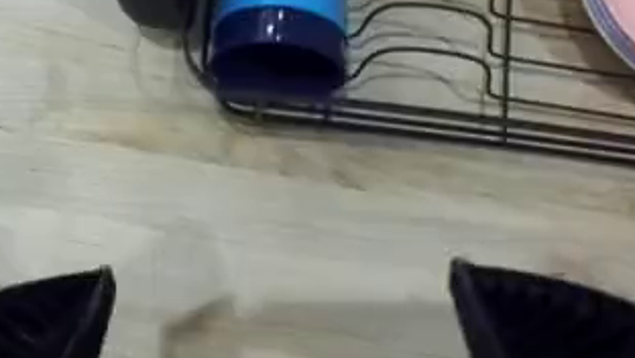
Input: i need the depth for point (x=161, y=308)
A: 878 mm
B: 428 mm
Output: B
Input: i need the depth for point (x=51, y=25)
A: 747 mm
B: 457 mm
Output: B
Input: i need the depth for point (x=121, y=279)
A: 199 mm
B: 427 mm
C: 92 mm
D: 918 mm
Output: B
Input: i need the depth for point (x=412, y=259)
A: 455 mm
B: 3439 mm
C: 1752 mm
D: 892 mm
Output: A
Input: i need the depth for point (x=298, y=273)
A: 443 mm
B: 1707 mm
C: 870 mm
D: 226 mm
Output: A
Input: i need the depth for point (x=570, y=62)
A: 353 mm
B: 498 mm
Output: B
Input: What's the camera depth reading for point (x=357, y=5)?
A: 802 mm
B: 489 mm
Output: B
